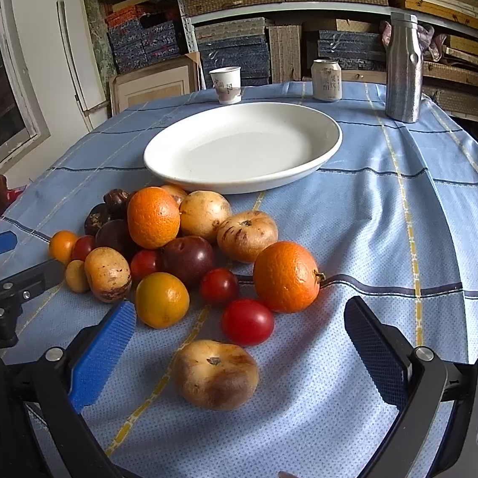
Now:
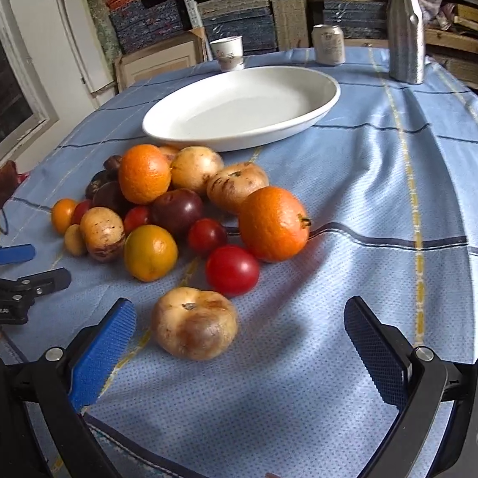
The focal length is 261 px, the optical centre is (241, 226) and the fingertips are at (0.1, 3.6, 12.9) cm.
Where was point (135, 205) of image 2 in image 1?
[143, 249]
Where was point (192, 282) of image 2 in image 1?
[204, 330]
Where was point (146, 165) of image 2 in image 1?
[157, 211]
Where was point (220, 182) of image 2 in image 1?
[232, 232]
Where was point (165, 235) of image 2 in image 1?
[179, 284]
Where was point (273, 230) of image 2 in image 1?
[291, 287]
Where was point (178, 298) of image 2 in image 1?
[201, 352]
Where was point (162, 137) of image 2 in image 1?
[166, 175]
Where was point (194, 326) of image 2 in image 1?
[224, 382]
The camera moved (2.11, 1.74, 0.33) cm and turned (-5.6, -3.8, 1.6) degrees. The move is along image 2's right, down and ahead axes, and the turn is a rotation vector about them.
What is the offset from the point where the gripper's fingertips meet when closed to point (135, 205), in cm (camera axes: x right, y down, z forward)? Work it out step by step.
In image 1: (143, 249)
Lens distortion: small
Corrected for the turn = (143, 249) rotated by (5.6, 3.8, -1.6) degrees = (163, 226)
Disparity in x = 163 - 135 = 28 px
Pixels from centre = 163 - 241 = -78 px
Depth = (focal length × move right - pixels from centre × move ahead) / disparity = (261 × 2.11 - (-78) × 0.33) / 28 = (550.71 - (-25.74)) / 28 = 576.45 / 28 = 20.6 cm
Right of the camera ≈ -8.9 cm
Down from the camera ≈ -1.8 cm
Offset = (right, down, depth) - fingertips = (-8.9, -1.8, 20.6) - (0.1, 3.6, 12.9) = (-9.0, -5.4, 7.7) cm
Between the fingers? no
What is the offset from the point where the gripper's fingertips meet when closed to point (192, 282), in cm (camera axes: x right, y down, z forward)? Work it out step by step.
In image 1: (204, 330)
Lens distortion: small
Corrected for the turn = (204, 330) rotated by (5.6, 3.8, -1.6) degrees = (225, 302)
Disparity in x = 225 - 192 = 33 px
Pixels from centre = 225 - 241 = -16 px
Depth = (focal length × move right - pixels from centre × move ahead) / disparity = (261 × 2.11 - (-16) × 0.33) / 33 = (550.71 - (-5.28)) / 33 = 555.99 / 33 = 16.8 cm
Right of the camera ≈ -3.3 cm
Down from the camera ≈ 3.7 cm
Offset = (right, down, depth) - fingertips = (-3.3, 3.7, 16.8) - (0.1, 3.6, 12.9) = (-3.4, 0.1, 3.9) cm
Between the fingers? no
